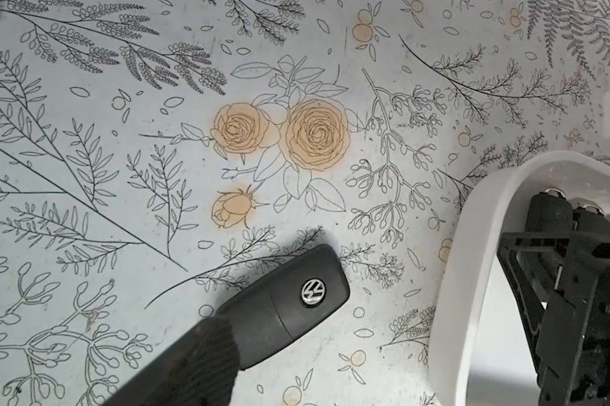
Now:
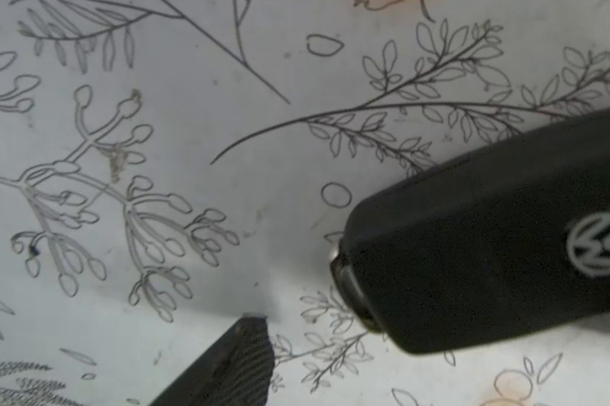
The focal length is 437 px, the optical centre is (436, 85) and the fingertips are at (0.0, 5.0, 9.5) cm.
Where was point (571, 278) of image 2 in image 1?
[305, 308]
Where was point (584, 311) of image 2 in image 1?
[311, 323]
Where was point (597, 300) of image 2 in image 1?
[315, 316]
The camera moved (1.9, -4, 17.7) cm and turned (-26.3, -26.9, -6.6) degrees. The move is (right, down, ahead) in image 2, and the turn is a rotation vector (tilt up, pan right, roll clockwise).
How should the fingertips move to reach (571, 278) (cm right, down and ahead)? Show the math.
Same point in image 1: (305, 308)
Lens distortion: small, but non-square pixels can throw off triangulation
Estimated depth ≈ 7.7 cm
Right of the camera ≈ 2.4 cm
Down from the camera ≈ 3.2 cm
From the fingertips = (right, down, depth) - fingertips = (2.4, 3.2, 7.7) - (0.0, 5.0, 9.5) = (2.4, -1.8, -1.8) cm
Would the fingertips close on that exact spot? no
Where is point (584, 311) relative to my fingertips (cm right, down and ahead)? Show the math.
Same point in image 1: (311, 323)
Lens distortion: small, but non-square pixels can throw off triangulation
Estimated depth ≈ 8.0 cm
Right of the camera ≈ 2.7 cm
Down from the camera ≈ 3.9 cm
From the fingertips = (right, down, depth) - fingertips = (2.7, 3.9, 8.0) - (0.0, 5.0, 9.5) = (2.7, -1.1, -1.5) cm
Would the fingertips close on that exact spot? maybe
